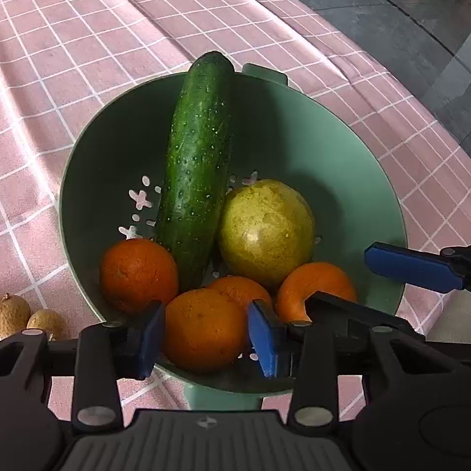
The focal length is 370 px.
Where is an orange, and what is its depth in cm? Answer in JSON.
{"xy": [205, 329], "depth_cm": 16.7}
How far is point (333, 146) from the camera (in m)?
0.243
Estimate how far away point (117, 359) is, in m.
0.094
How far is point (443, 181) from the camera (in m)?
0.350
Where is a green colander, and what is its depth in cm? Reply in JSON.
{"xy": [328, 138], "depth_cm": 24.2}
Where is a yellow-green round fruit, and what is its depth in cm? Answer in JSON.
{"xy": [266, 229], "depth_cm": 20.6}
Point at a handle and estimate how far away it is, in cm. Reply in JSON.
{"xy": [266, 73], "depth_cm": 23.8}
